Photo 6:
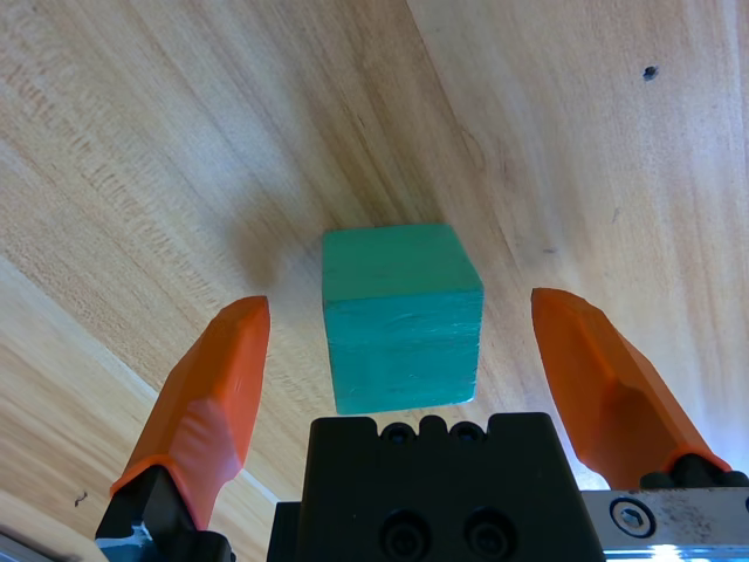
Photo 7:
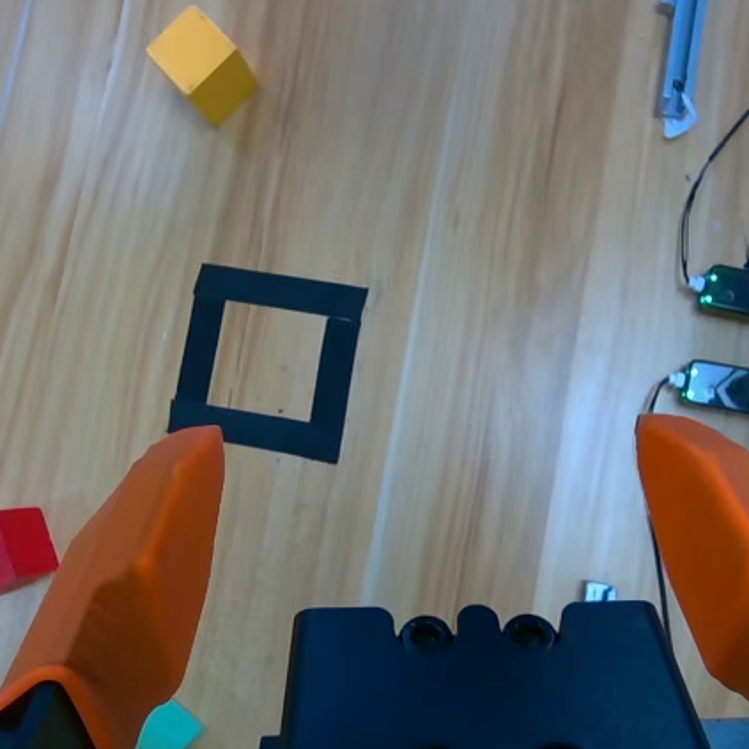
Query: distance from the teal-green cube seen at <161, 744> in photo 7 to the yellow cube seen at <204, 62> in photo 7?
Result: Around 37.0 cm
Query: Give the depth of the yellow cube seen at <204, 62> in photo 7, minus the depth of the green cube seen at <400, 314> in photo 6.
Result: 26.9 cm
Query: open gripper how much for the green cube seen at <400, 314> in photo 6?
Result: Around 4.0 cm
